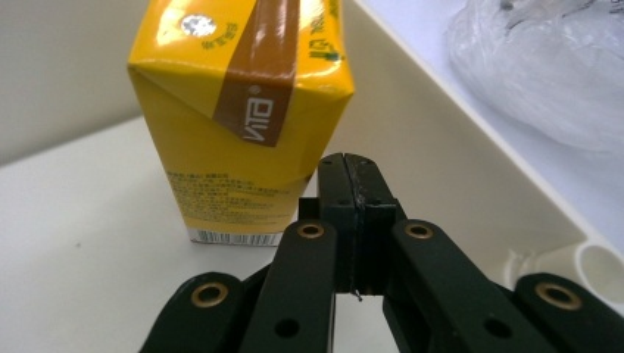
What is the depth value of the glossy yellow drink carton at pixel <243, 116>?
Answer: The glossy yellow drink carton at pixel <243, 116> appears at a camera distance of 6.4 cm.
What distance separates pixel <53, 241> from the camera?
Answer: Looking through the camera, pixel <53, 241> is about 13.5 cm away.
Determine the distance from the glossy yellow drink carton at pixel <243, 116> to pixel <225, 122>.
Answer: The real-world distance between the glossy yellow drink carton at pixel <243, 116> and pixel <225, 122> is approximately 0.4 cm.
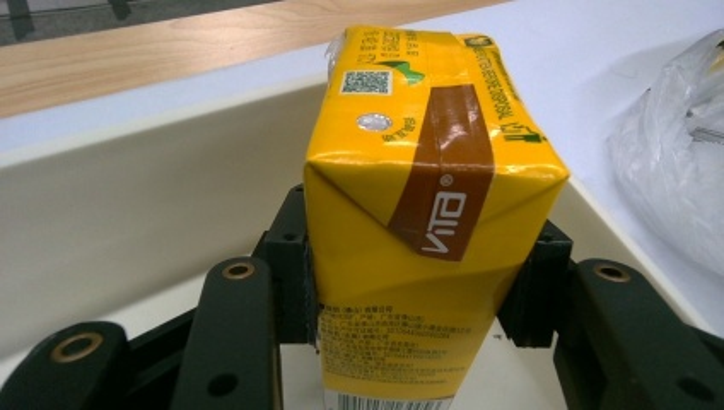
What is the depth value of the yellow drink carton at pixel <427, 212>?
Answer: The yellow drink carton at pixel <427, 212> appears at a camera distance of 6.5 cm.
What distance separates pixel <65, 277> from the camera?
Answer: Looking through the camera, pixel <65, 277> is about 12.1 cm away.
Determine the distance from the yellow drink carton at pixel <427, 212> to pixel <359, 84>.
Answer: The real-world distance between the yellow drink carton at pixel <427, 212> and pixel <359, 84> is approximately 3.1 cm.
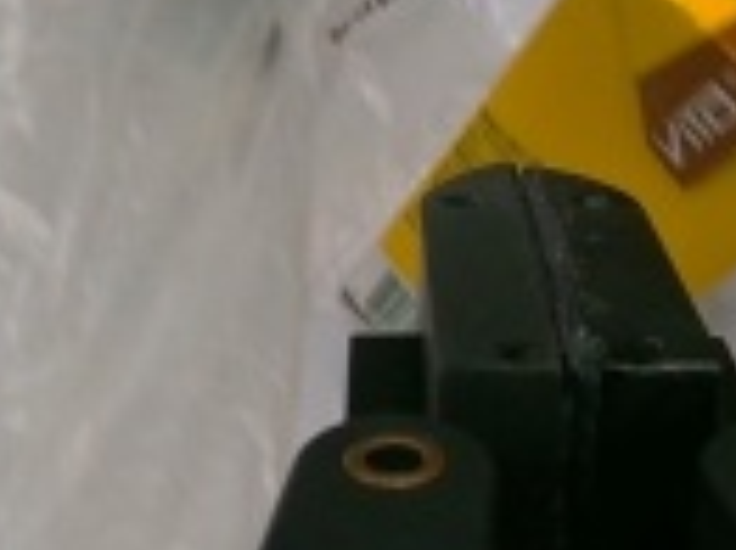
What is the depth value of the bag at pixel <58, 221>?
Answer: The bag at pixel <58, 221> appears at a camera distance of 20.9 cm.
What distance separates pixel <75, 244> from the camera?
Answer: Looking through the camera, pixel <75, 244> is about 20.9 cm away.
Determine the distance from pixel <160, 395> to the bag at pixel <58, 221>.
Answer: The real-world distance between pixel <160, 395> and the bag at pixel <58, 221> is approximately 3.4 cm.
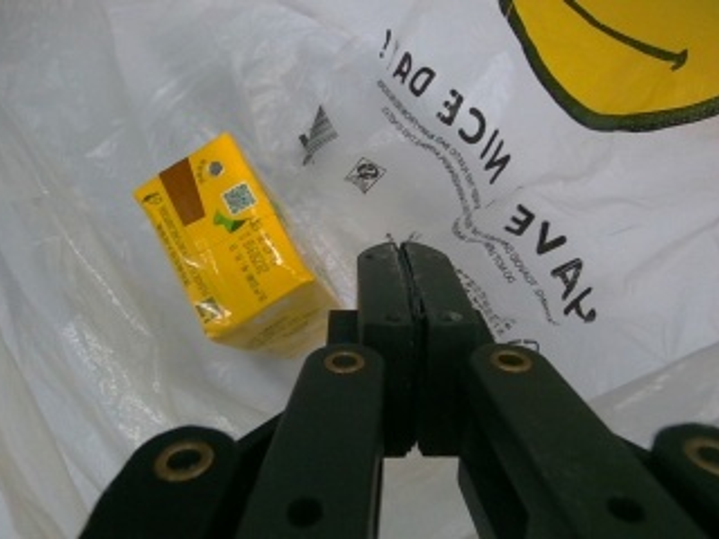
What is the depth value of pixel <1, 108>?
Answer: Pixel <1, 108> appears at a camera distance of 31.7 cm.
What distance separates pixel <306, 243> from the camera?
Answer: Looking through the camera, pixel <306, 243> is about 27.0 cm away.
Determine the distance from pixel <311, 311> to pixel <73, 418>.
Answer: The real-world distance between pixel <311, 311> and pixel <73, 418> is approximately 16.7 cm.
